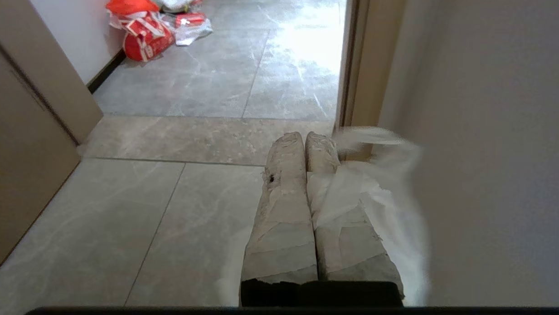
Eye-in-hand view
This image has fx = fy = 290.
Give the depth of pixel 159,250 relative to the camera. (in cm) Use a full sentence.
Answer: The camera is separated from pixel 159,250 by 81.9 cm.
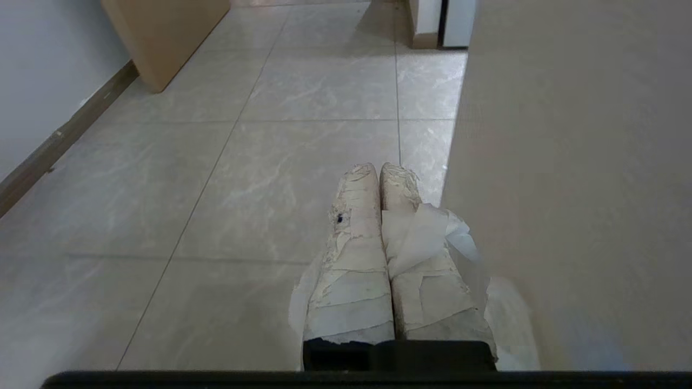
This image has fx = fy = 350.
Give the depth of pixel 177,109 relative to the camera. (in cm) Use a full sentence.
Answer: The camera is separated from pixel 177,109 by 141.8 cm.
